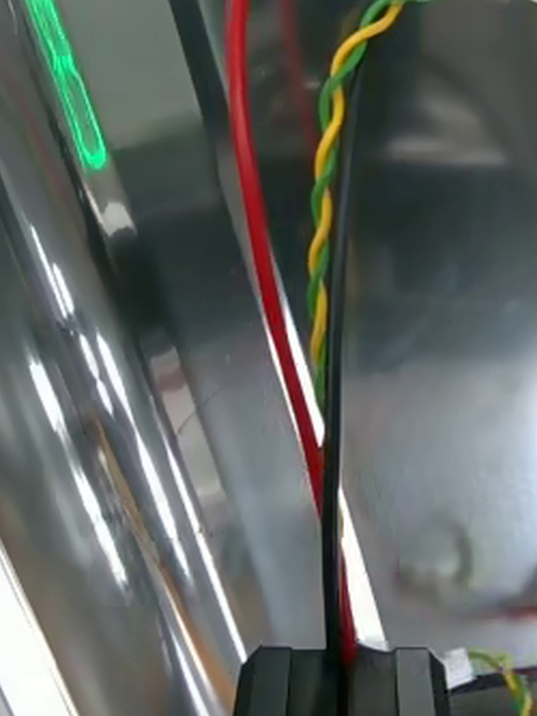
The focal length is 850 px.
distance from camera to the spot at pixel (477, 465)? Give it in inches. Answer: 6.0 inches.
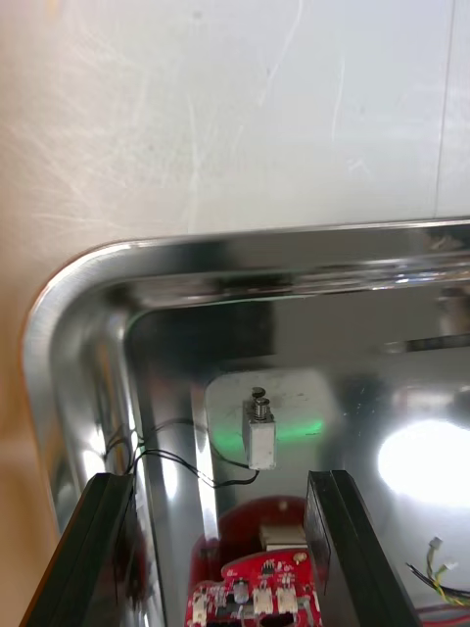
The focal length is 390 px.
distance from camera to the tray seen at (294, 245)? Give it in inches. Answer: 4.6 inches.
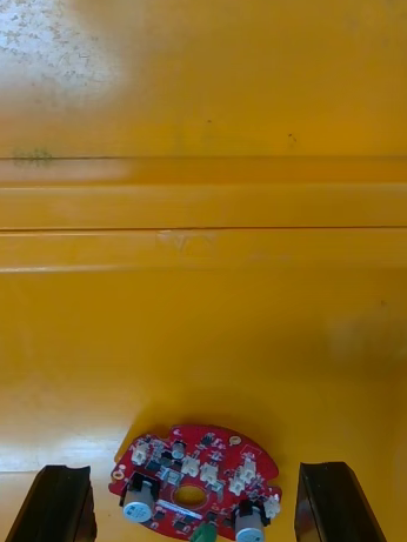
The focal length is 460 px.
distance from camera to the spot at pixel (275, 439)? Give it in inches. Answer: 10.3 inches.
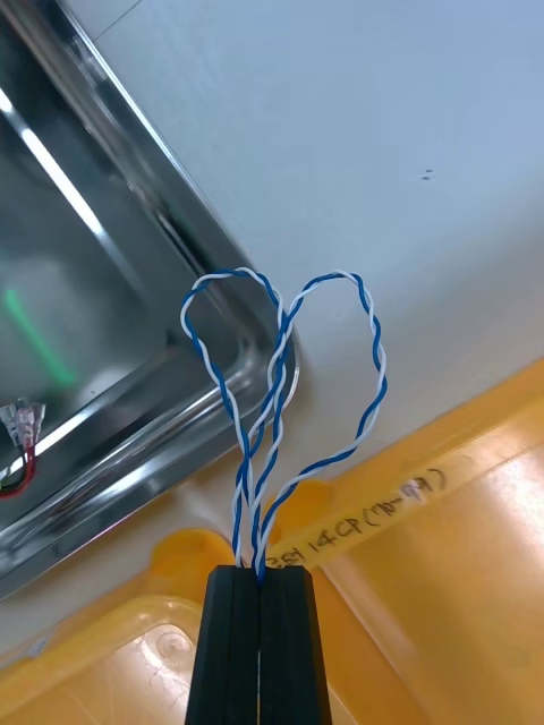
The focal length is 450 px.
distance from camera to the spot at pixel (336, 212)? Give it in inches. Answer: 8.5 inches.
